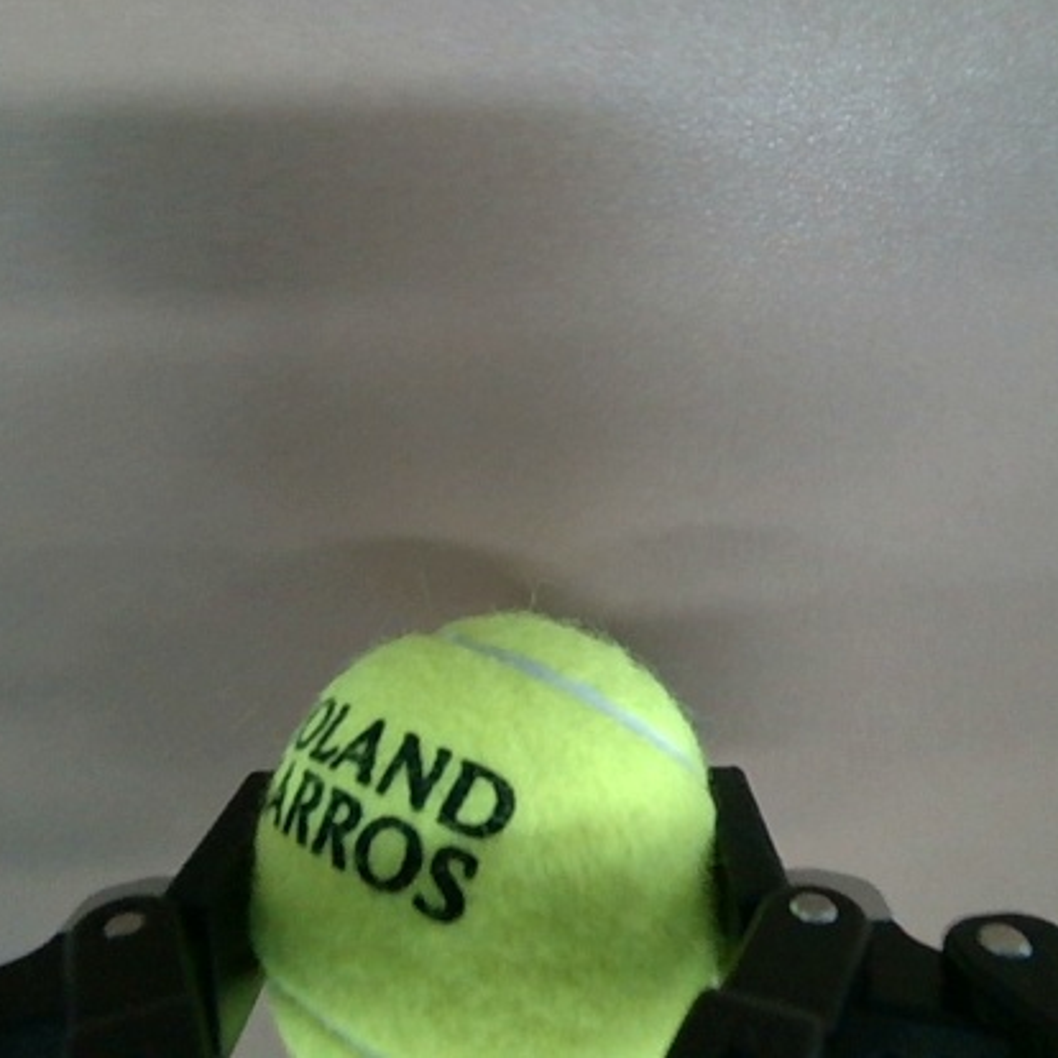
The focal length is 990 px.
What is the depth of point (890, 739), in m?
0.19
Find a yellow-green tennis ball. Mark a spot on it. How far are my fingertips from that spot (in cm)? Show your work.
Where the fingertips would meet: pixel (495, 808), depth ≈ 16.4 cm
Yellow-green tennis ball: pixel (484, 847), depth ≈ 11.4 cm
Ahead = object depth − fingertip depth = 11.4 − 16.4 = -5.0 cm
Right of the fingertips ≈ 0.2 cm
Down from the fingertips ≈ -1.4 cm
Distance = √(ahead² + right² + down²) = √((-5.0)² + 0.2² + (-1.4)²) = 5.2 cm
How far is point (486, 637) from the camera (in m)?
0.14
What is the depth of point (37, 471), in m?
0.17
